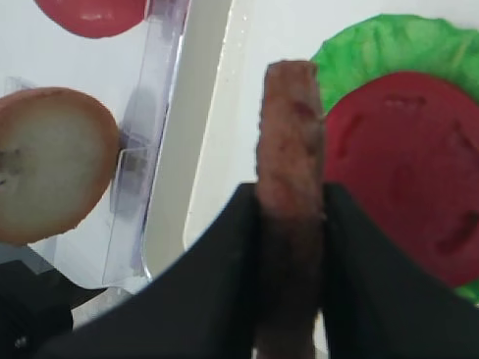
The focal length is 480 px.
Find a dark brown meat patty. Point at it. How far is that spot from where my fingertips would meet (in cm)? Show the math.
Where the fingertips would meet: at (289, 214), depth ≈ 12.2 cm
Dark brown meat patty: at (291, 131), depth ≈ 10.5 cm
Ahead = object depth − fingertip depth = 10.5 − 12.2 = -1.7 cm
Right of the fingertips ≈ 0.0 cm
Down from the fingertips ≈ -2.2 cm
Total distance = √(ahead² + right² + down²) = √((-1.7)² + 0.0² + (-2.2)²) = 2.8 cm
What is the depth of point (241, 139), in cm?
26.8
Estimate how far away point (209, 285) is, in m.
0.073
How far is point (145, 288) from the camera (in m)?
0.073
